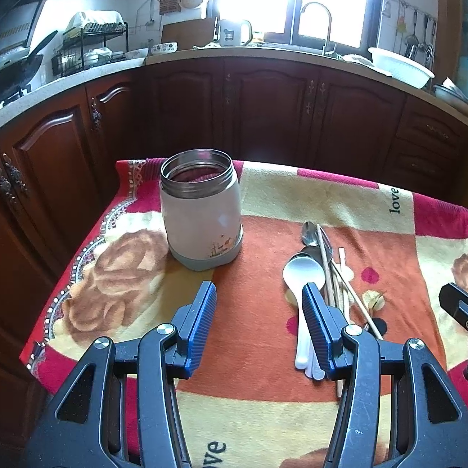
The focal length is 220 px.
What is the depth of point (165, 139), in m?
1.019
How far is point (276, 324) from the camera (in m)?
0.240
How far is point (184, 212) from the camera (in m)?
0.221
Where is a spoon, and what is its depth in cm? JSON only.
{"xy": [301, 270], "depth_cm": 28.1}
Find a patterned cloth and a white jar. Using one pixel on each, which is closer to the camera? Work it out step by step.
Patterned cloth: at (247, 400), depth ≈ 17.7 cm
White jar: at (199, 184), depth ≈ 20.6 cm
Compare the depths: 17.7 < 20.6
Closer: patterned cloth
